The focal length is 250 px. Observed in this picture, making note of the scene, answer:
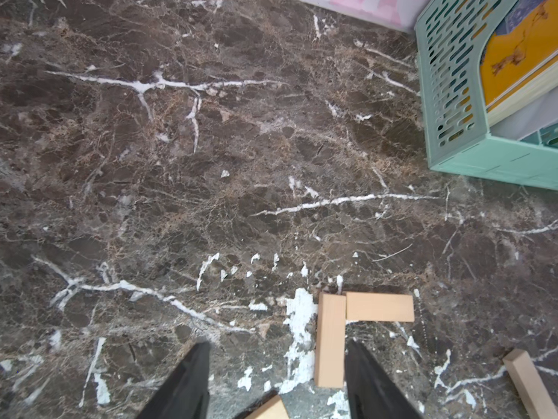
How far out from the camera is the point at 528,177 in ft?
1.257

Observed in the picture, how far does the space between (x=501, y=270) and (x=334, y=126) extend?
31.0cm

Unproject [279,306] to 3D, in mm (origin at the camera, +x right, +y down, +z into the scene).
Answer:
(0, 102, 284)

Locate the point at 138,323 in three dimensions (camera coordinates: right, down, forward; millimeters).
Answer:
(-140, 107, 250)

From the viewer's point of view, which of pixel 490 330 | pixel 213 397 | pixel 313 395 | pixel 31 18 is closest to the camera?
pixel 213 397

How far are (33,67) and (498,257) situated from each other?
0.637 m

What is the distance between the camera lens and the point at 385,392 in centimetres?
7.0

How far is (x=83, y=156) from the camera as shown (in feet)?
0.899

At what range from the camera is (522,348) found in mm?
344

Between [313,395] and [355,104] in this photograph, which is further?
[355,104]

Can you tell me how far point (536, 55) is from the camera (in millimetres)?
254

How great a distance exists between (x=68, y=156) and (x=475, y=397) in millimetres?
545

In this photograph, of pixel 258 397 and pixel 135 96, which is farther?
pixel 135 96

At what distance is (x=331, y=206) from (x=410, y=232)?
0.117m

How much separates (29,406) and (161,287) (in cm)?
13.6

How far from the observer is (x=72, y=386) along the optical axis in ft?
0.745

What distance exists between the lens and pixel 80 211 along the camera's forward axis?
0.857 feet

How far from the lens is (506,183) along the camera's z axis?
403 mm

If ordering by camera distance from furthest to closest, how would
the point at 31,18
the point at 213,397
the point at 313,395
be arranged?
the point at 31,18 → the point at 313,395 → the point at 213,397

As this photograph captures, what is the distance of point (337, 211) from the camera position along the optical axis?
326mm

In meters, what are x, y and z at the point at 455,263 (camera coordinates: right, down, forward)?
(0.243, 0.070, 0.349)

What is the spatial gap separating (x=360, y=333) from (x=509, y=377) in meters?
0.220
